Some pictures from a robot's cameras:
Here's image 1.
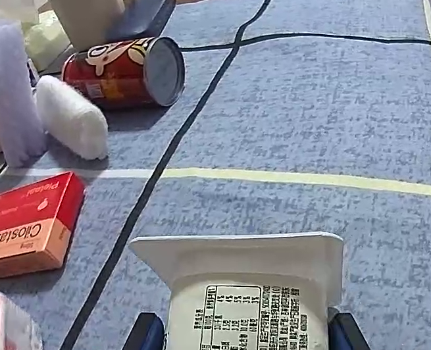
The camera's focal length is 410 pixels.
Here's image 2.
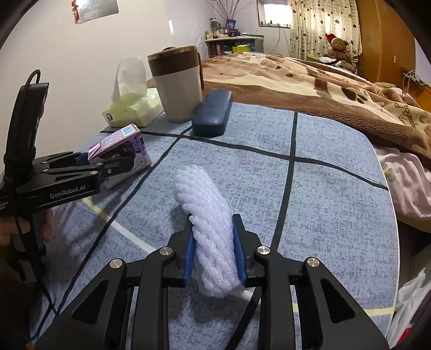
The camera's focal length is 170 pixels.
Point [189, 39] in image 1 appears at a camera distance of 36.2 cm.
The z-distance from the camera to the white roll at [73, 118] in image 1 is 24.6 cm.
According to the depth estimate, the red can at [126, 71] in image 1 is 26.5 cm from the camera.
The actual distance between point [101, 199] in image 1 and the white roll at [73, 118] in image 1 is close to 5.9 cm.
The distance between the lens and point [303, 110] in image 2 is 30.7 cm.
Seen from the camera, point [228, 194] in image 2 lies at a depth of 16.2 cm.
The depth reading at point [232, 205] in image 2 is 15.3 cm.
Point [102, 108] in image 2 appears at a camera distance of 99.9 cm.
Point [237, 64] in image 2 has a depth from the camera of 79.1 cm.
